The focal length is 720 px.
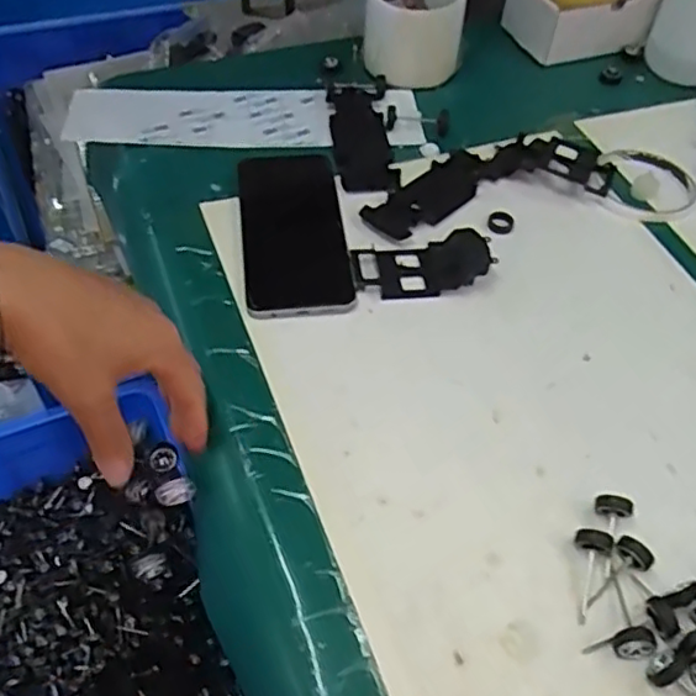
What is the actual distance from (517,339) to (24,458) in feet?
2.461

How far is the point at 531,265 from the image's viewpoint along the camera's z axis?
1.685 feet

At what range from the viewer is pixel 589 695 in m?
0.343

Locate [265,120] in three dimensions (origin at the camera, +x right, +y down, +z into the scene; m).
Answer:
(-0.070, -0.195, 0.612)

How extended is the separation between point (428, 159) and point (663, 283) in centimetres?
20.5

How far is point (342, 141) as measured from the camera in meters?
0.600

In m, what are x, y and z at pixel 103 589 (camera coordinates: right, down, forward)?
(-0.277, 0.273, 0.809)

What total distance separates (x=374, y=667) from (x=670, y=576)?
16.3 centimetres

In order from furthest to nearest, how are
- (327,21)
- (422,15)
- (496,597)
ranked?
(327,21)
(422,15)
(496,597)

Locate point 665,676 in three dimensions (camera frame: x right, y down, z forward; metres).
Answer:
(0.148, 0.154, 0.334)

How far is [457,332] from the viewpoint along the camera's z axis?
0.477m

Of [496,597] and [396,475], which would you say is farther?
[396,475]

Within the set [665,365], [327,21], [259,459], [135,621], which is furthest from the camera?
[327,21]

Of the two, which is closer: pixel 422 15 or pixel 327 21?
pixel 422 15

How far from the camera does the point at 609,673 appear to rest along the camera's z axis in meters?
0.349

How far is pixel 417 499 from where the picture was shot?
404 mm

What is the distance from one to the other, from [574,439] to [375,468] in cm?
12.2

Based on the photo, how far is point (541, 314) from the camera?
1.605 ft

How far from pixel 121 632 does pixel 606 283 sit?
61.2 cm

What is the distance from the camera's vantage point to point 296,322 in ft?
1.558

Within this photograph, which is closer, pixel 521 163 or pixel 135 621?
pixel 521 163

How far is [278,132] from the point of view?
0.604m

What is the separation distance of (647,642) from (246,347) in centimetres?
27.9
